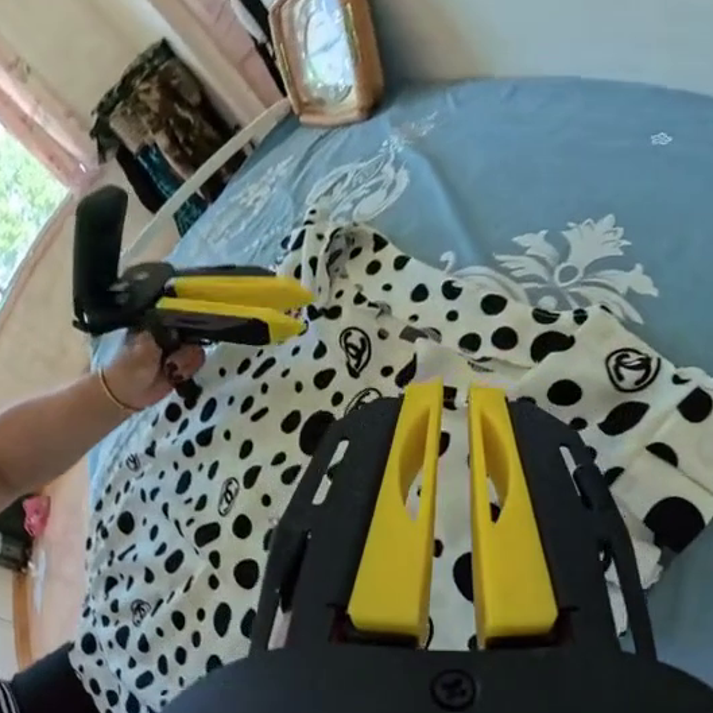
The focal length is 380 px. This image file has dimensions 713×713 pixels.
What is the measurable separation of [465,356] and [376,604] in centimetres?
18.7

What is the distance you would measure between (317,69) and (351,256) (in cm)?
59.3

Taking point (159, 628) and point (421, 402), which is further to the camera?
point (159, 628)

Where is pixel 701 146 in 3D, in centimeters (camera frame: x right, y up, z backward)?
(26.6, 18.9, -19.7)

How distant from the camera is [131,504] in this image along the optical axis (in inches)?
14.57

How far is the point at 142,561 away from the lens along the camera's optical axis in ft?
1.028

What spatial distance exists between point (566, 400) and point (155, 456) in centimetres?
40.9

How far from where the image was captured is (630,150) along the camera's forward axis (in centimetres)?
23.8

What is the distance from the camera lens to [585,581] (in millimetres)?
52

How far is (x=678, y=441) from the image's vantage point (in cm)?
11.6

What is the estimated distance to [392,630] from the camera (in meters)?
0.054

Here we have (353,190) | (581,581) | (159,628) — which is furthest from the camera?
(353,190)

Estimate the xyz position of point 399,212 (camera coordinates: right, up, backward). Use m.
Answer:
(0.038, 0.145, -0.366)

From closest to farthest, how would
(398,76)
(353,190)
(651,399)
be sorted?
(651,399) → (353,190) → (398,76)

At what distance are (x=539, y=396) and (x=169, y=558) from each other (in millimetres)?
334

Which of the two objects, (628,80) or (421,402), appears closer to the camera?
(421,402)

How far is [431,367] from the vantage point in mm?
237

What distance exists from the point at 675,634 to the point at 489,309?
208mm

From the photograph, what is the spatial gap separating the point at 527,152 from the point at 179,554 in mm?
481

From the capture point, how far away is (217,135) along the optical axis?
164.8cm

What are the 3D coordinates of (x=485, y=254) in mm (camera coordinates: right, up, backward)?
(93, 78, -266)

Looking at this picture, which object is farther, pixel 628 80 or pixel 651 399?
pixel 628 80

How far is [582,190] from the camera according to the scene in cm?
24.5
